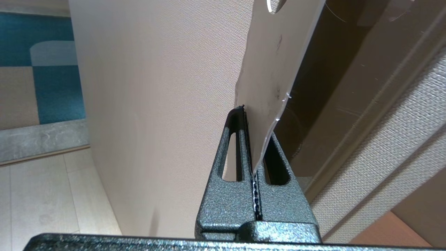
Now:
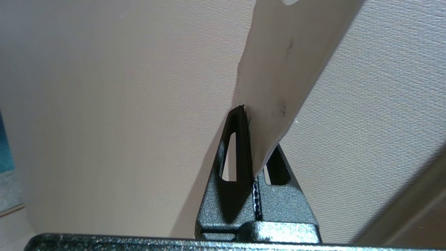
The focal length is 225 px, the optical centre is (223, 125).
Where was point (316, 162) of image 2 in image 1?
[217, 66]
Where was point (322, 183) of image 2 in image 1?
[221, 83]
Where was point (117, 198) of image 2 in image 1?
[134, 124]
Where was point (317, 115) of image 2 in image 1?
[216, 30]
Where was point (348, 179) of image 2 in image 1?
[231, 75]
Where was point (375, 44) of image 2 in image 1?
out of view
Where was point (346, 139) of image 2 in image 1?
[229, 45]
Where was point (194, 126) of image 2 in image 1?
[166, 54]
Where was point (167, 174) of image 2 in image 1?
[155, 96]
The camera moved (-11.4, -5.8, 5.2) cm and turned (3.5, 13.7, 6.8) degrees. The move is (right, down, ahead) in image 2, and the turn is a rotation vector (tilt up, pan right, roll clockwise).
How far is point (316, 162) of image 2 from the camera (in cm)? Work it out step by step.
In image 1: (217, 66)
Lens distortion: small
With the camera's turn undone = (217, 66) rotated by (-3.5, -13.7, -6.8) degrees = (156, 83)
Shift in x = 156 - 316 = -160 px
Pixels from centre = 156 - 223 = -67 px
Depth = (focal length · move right - pixels from centre · move ahead) / shift = (225 · (-11.4) - (-67) · 5.2) / (-160) = (-2565 - (-348.4)) / (-160) = -2216.6 / (-160) = 13.9 cm
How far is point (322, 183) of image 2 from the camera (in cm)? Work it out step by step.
In image 1: (221, 83)
Lens distortion: small
With the camera's turn undone = (221, 83) rotated by (-3.5, -13.7, -6.8) degrees = (162, 100)
Shift in x = 162 - 322 = -160 px
Pixels from centre = 162 - 223 = -61 px
Depth = (focal length · move right - pixels from centre · move ahead) / shift = (225 · (-11.4) - (-61) · 5.2) / (-160) = (-2565 - (-317.2)) / (-160) = -2247.8 / (-160) = 14.0 cm
